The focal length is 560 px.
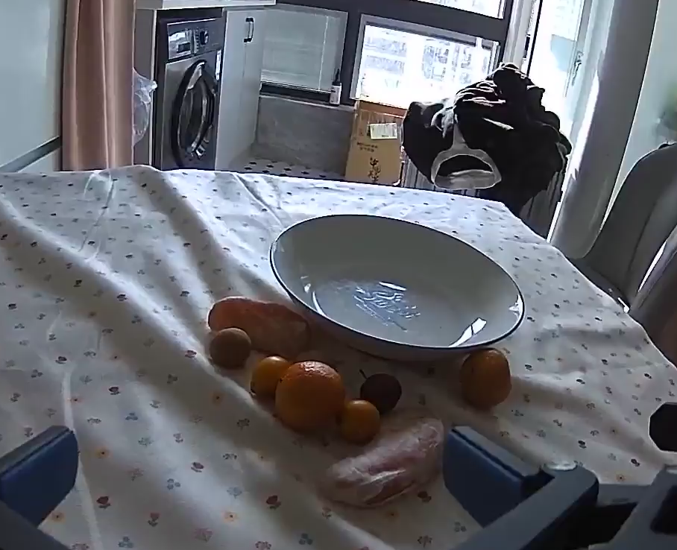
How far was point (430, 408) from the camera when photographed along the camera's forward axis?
35.3 centimetres

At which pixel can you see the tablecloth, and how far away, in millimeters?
(8, 339), 329 millimeters

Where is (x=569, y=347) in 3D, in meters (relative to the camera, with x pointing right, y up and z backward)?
(0.205, -0.061, -0.456)

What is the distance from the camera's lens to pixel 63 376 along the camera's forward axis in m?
0.313

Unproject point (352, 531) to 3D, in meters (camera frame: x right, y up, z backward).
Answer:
(0.010, -0.127, -0.257)

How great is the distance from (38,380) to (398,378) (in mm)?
237

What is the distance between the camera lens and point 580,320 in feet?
1.649

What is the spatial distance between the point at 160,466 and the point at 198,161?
6.663 ft

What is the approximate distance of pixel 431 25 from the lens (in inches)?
106.08

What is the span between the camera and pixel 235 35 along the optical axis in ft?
7.459

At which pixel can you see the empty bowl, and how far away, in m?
(394, 287), 0.483 m

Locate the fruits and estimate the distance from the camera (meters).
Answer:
(320,391), 0.308 meters

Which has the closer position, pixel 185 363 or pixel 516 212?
pixel 185 363

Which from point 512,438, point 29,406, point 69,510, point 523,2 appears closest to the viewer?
point 69,510

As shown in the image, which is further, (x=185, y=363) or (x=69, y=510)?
(x=185, y=363)

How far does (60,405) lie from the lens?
0.960ft

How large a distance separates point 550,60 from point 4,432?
2114 millimetres

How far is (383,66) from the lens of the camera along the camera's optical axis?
2885 millimetres

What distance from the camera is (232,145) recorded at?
2.622 meters

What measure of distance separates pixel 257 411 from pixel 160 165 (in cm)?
166.4
